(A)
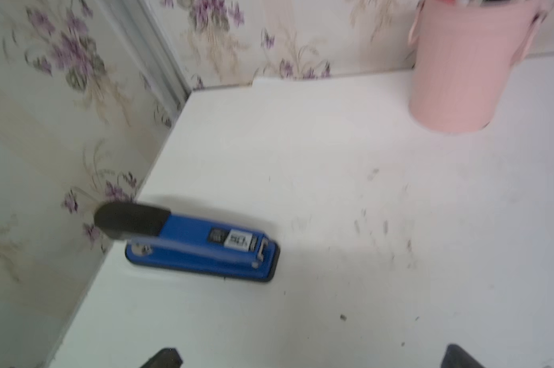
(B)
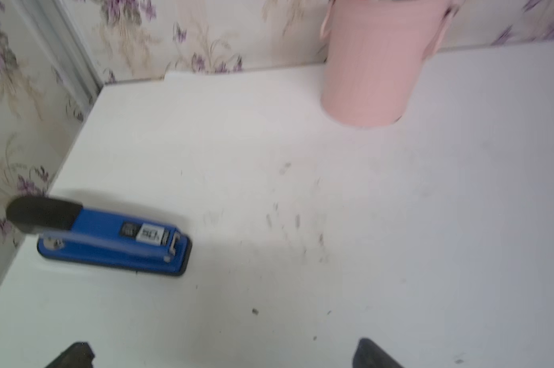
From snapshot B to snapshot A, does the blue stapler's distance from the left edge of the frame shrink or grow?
grow

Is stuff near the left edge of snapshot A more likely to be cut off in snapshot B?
yes

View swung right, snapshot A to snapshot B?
yes

